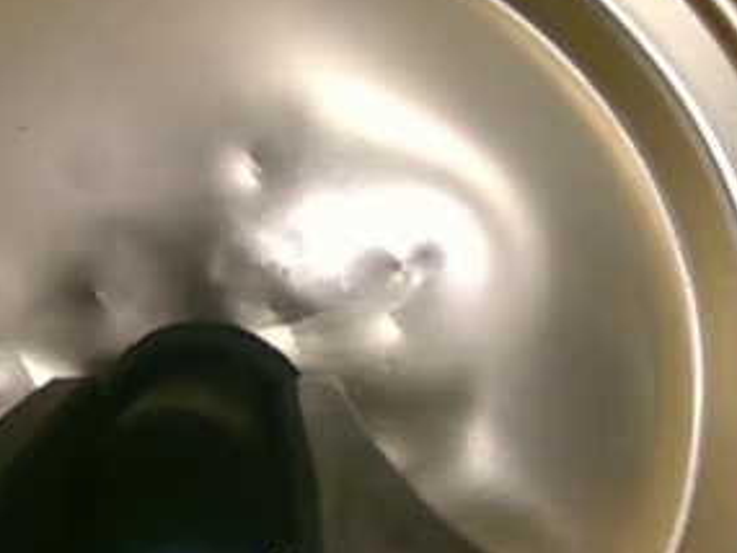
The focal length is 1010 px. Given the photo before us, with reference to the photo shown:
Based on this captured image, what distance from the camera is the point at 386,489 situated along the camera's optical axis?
9.0 cm

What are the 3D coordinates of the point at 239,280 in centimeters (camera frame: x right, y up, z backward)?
(-1.8, 0.0, -13.8)

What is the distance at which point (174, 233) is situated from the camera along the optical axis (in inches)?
5.37

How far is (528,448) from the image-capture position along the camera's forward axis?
0.145 metres

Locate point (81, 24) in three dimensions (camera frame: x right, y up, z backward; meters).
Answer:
(-0.038, 0.034, -0.129)

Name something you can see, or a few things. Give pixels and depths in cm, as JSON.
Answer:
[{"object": "pot lid", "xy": [490, 42], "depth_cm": 13.3}]

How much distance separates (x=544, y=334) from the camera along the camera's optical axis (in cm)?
14.3

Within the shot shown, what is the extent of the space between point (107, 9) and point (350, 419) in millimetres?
63

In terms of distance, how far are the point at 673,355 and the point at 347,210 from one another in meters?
0.049

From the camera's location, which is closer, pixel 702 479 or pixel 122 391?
pixel 122 391

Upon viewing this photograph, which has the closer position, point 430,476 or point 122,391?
point 122,391

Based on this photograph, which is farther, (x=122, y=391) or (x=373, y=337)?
(x=373, y=337)

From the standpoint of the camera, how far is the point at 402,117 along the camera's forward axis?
0.445 feet

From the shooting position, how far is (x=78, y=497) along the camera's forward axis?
4.43 inches

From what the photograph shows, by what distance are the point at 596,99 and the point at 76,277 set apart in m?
0.074

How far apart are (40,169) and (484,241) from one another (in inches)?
2.43

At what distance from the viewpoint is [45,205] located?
0.442 ft

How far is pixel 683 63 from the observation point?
4.97 inches
